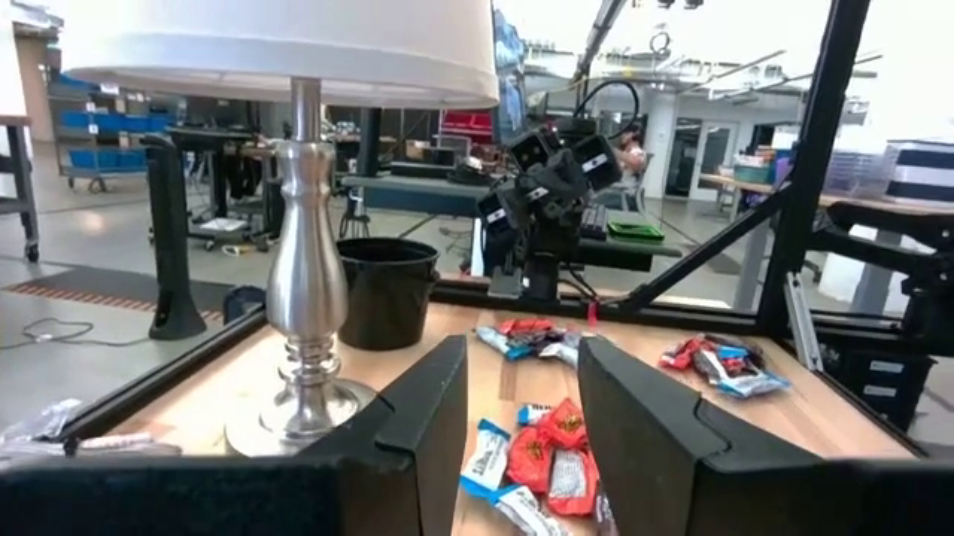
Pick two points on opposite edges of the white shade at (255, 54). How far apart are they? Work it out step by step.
Real size ≈ 21.3 cm
Endpoints: (63, 54), (492, 54)
Size in pixels = 492 - 63 = 429 px
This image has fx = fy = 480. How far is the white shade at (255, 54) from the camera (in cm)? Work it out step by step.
Distance from the camera = focal length * real size / size in pixels = 480 * 21.3 / 429 = 23.8 cm
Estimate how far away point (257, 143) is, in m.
4.560
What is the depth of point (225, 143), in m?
4.430
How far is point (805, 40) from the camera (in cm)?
480.1
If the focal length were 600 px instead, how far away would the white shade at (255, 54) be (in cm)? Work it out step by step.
Distance from the camera = focal length * real size / size in pixels = 600 * 21.3 / 429 = 29.8 cm
